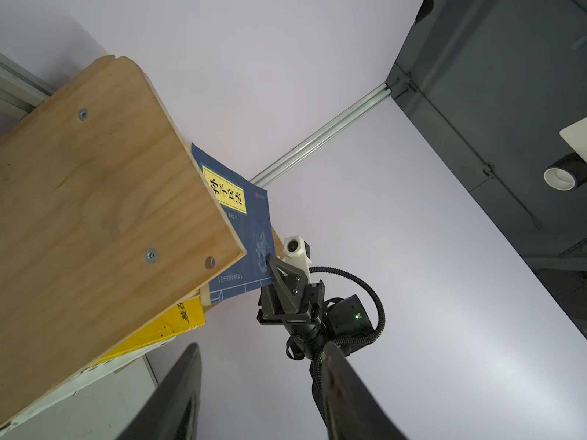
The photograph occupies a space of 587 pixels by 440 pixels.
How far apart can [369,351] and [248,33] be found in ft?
2.275

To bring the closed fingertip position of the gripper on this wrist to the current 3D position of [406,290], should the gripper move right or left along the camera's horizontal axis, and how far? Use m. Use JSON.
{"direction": "right", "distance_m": 0.297}

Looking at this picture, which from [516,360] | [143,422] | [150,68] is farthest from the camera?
[516,360]

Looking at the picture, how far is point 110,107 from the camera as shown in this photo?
18.2cm

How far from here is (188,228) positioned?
0.165 meters

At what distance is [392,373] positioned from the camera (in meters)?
0.661

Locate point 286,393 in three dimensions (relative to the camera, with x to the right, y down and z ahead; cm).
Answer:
(-2.3, 42.9, 66.4)

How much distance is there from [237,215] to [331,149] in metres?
0.510

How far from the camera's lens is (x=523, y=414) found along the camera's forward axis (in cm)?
63.5

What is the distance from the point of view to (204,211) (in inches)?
6.54

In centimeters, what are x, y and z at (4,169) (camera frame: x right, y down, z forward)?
(-24.6, -4.0, 18.1)

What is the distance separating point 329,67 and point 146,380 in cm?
80.7

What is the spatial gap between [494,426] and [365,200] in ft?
1.853

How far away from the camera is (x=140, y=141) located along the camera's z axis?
17.6cm

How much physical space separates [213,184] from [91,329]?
0.490ft

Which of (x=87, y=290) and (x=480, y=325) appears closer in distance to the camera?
(x=87, y=290)

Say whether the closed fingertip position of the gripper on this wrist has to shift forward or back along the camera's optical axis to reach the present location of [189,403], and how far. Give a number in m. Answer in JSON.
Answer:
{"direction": "back", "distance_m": 0.022}

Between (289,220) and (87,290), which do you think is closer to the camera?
(87,290)

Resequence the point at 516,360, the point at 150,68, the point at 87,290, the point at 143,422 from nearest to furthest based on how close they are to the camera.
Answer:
the point at 143,422 < the point at 87,290 < the point at 150,68 < the point at 516,360

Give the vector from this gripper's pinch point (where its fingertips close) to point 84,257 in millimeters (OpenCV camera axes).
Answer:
(-144, -23, 74)

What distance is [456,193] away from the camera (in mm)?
693

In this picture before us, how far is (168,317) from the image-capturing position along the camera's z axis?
29.2 cm

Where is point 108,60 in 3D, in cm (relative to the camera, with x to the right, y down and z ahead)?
(-15.5, -12.5, 18.7)

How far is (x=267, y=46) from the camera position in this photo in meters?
0.338

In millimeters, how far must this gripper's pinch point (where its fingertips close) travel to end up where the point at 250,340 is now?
656

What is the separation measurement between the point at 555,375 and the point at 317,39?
842mm

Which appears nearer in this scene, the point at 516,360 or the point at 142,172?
the point at 142,172
